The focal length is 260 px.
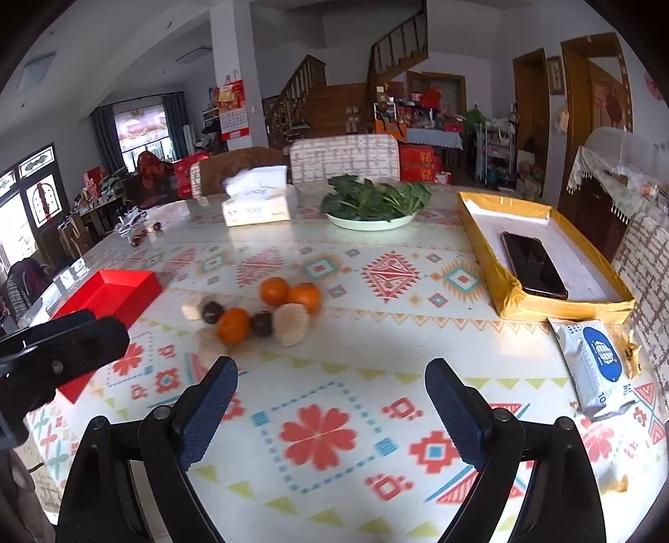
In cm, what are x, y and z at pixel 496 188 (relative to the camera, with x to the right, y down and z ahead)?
(232.5, -140.5, 284.5)

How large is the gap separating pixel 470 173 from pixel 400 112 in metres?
1.685

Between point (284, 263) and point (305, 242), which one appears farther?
point (305, 242)

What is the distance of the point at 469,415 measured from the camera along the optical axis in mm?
67

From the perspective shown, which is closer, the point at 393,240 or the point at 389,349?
the point at 389,349

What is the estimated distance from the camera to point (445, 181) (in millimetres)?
2405

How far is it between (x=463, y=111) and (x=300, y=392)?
500.8 centimetres

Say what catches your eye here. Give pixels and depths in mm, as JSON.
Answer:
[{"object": "wall calendar", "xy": [232, 110], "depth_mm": 2061}, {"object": "patterned bench", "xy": [376, 334], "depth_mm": 233}, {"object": "tissue box", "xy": [256, 205], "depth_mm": 459}, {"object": "wooden staircase", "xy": [335, 92], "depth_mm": 3454}]

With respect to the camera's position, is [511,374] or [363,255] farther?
[363,255]

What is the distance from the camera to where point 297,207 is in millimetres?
543

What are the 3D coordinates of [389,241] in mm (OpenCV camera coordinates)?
(88, -70, 374)

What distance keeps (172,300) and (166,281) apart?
7.2 cm

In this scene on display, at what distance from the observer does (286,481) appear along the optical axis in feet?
0.439

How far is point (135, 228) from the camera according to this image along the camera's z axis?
0.684m

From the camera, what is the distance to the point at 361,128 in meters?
2.902

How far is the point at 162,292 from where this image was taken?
334 mm

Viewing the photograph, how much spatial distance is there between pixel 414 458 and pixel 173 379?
22.2 cm

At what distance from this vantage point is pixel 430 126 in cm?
224.7
